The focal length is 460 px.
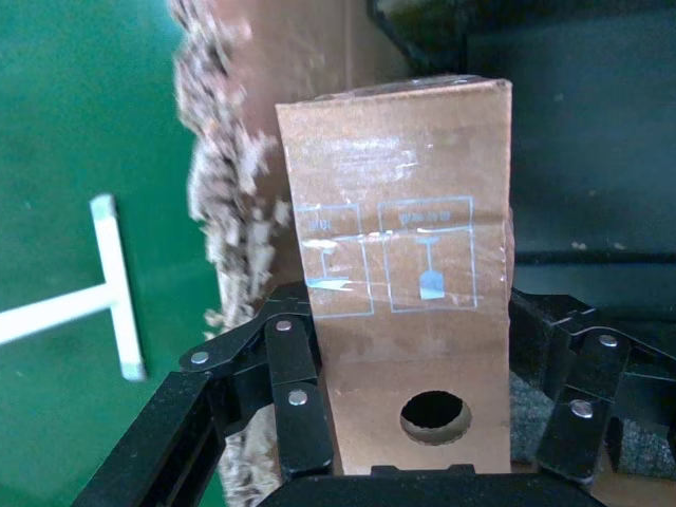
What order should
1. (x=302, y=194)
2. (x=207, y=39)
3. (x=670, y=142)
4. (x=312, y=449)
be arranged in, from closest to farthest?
(x=312, y=449) < (x=302, y=194) < (x=207, y=39) < (x=670, y=142)

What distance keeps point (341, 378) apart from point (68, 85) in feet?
1.27

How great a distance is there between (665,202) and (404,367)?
11.53 inches

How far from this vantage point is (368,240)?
121 mm

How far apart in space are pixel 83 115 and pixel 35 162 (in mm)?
65

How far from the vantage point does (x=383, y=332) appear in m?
0.13

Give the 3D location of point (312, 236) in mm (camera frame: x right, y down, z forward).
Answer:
(-7, -5, 122)

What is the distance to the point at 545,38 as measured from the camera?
1.058ft

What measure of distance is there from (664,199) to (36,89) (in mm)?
508

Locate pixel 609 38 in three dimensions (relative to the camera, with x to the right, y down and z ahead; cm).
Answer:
(19.0, -15.0, 30.8)

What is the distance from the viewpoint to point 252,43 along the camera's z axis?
0.20m

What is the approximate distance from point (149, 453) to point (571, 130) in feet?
1.13

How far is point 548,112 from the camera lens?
33.2 cm

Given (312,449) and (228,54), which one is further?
(228,54)

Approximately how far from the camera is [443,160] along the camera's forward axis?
0.11 meters

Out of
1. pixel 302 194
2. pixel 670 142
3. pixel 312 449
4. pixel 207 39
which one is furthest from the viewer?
pixel 670 142

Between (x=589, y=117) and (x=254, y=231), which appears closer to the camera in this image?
(x=254, y=231)

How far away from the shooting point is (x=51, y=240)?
430mm

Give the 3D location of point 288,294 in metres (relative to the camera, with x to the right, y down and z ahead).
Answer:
(-0.015, 0.013, 0.146)

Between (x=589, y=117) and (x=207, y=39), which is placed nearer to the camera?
(x=207, y=39)

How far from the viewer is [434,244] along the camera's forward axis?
0.390 feet

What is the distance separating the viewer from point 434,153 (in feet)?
0.36

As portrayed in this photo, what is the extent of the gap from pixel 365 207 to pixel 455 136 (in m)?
0.03
